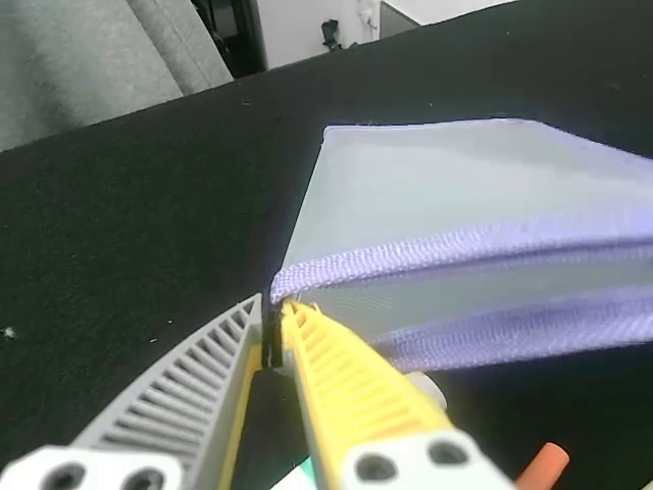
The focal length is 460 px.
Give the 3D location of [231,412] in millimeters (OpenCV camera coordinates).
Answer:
(-17, 36, 96)

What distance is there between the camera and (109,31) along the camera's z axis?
56.2 cm

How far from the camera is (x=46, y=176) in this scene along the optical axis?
0.367 meters

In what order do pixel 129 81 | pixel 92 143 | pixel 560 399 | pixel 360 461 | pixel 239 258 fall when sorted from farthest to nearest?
1. pixel 129 81
2. pixel 92 143
3. pixel 239 258
4. pixel 560 399
5. pixel 360 461

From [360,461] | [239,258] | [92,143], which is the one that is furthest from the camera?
[92,143]

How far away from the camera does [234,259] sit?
0.278 metres

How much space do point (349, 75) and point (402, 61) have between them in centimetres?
5.0

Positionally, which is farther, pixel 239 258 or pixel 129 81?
pixel 129 81

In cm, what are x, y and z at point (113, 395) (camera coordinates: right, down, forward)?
(-9.7, 7.5, 22.4)

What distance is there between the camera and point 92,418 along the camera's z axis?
0.713 feet

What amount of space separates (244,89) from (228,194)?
15.1 cm

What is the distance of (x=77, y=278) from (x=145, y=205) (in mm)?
68

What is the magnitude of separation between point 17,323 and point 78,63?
399 millimetres

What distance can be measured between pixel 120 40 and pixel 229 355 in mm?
585

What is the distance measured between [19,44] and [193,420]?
56.2 cm

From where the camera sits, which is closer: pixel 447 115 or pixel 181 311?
pixel 181 311

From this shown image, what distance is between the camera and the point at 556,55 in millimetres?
395

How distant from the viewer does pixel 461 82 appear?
385mm

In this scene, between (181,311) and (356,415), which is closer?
(356,415)

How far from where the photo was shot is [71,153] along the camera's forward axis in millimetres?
386

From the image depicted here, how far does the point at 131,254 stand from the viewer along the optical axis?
292 millimetres

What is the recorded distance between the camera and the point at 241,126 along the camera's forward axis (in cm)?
38.3

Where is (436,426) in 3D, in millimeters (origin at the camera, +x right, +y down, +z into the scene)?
(22, 34, 84)
